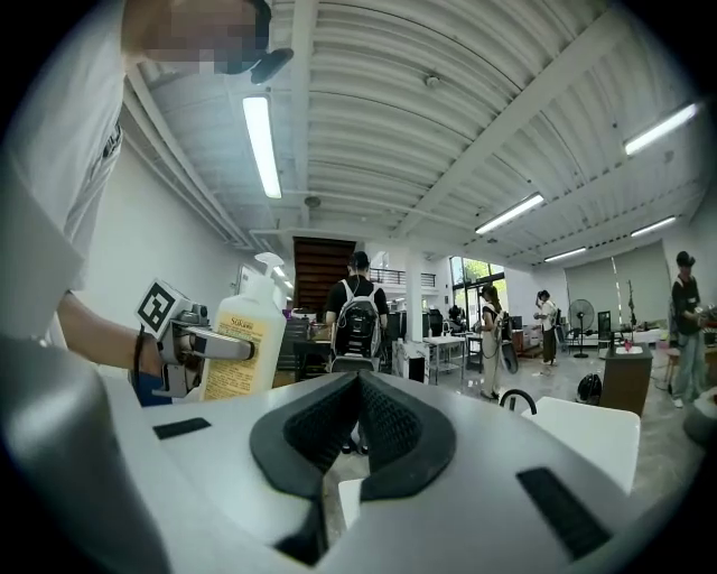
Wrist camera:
<question>Give the pixel coordinates of a held bottle.</question>
<answer>column 261, row 317</answer>
<question>Point to a backpack.</question>
<answer>column 356, row 320</answer>
<question>From this vantage point, how far off is the spot at column 366, row 188? No need to be exact.</question>
<answer>2.1 meters.</answer>
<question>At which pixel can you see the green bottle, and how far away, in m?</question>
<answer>I can't spot any green bottle.</answer>
